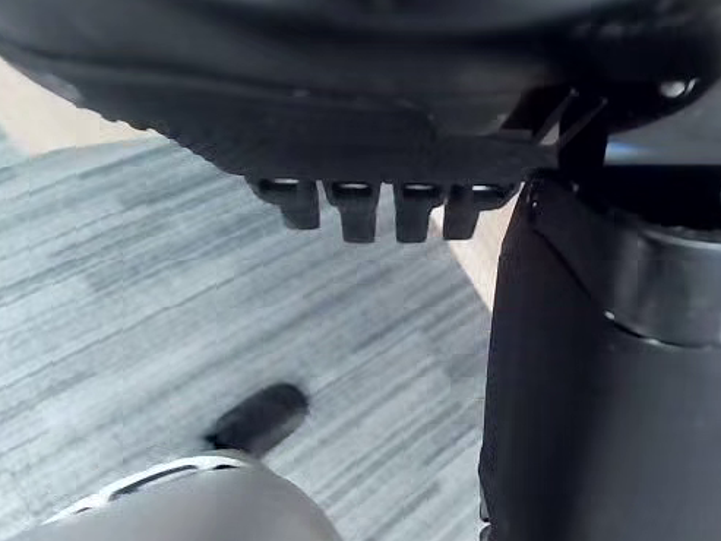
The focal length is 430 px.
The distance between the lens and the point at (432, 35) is 0.040 meters.
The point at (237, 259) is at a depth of 0.615 meters.
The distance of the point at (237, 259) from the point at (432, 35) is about 0.599 meters.
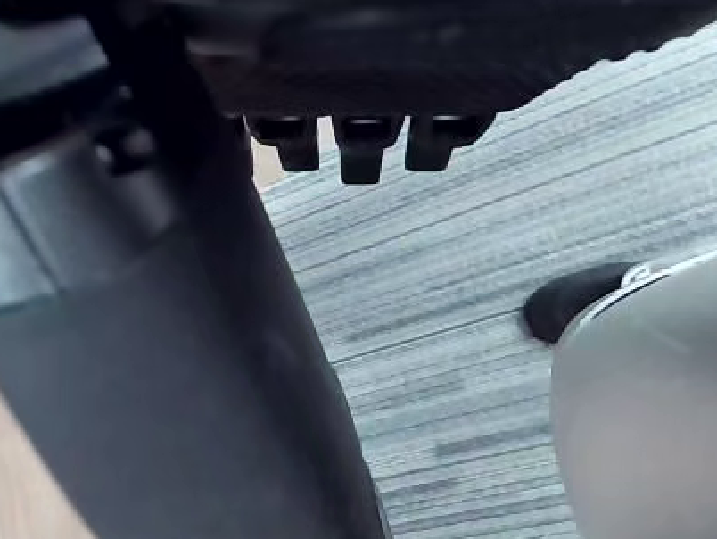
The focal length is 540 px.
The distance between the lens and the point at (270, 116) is 0.084 meters.
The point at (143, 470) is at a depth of 0.054 meters.
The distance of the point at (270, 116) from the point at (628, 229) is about 0.556 meters.
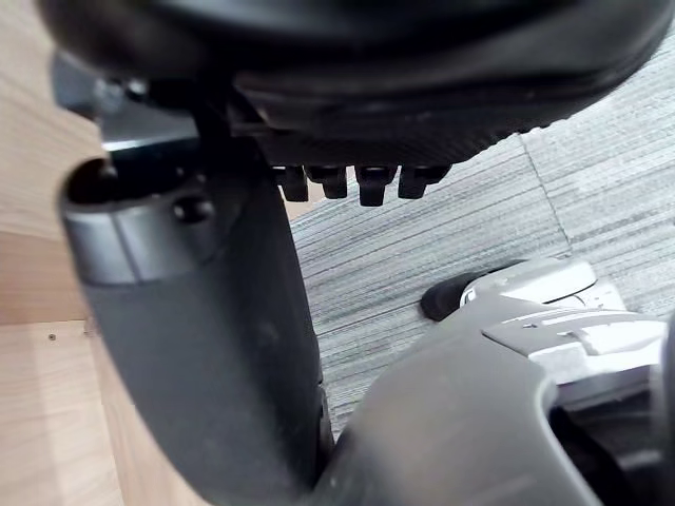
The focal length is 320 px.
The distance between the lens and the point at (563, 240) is 0.528 meters.
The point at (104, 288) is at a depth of 0.045 meters.
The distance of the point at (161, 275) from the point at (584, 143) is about 0.677 meters.
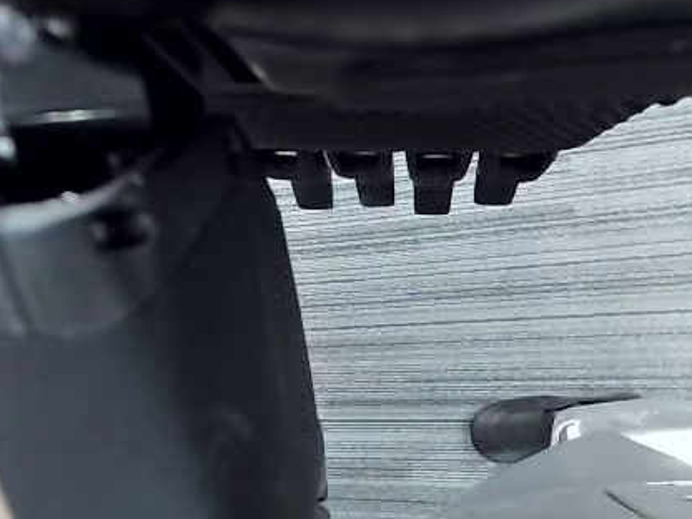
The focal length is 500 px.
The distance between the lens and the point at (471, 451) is 0.561 meters.
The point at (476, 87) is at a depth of 0.055 meters.
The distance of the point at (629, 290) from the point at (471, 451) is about 0.257 meters.
